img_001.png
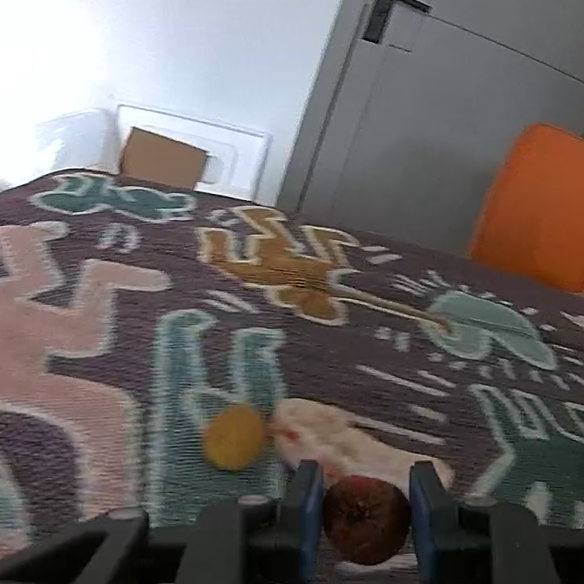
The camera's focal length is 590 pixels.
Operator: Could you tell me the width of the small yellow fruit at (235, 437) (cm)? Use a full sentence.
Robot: The real-world width of the small yellow fruit at (235, 437) is close to 3.0 cm.
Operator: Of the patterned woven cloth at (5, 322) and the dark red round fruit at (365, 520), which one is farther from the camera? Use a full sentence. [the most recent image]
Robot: Of the dark red round fruit at (365, 520) and the patterned woven cloth at (5, 322), the one with the larger depth is the patterned woven cloth.
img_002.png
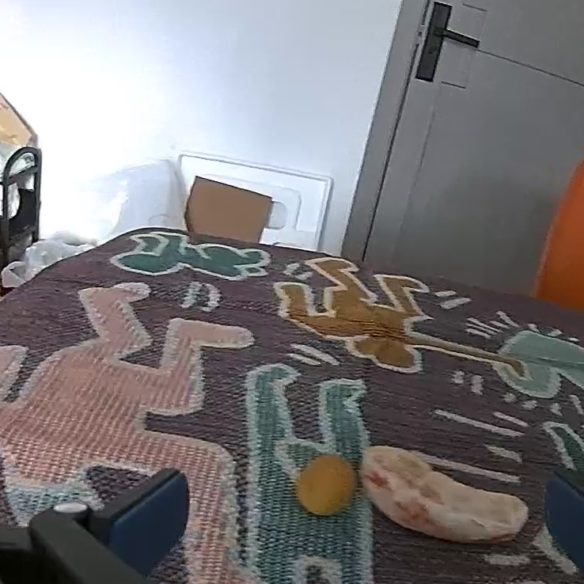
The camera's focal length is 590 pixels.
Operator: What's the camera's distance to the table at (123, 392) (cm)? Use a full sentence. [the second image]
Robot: From the lens, the table at (123, 392) is about 30.3 cm away.
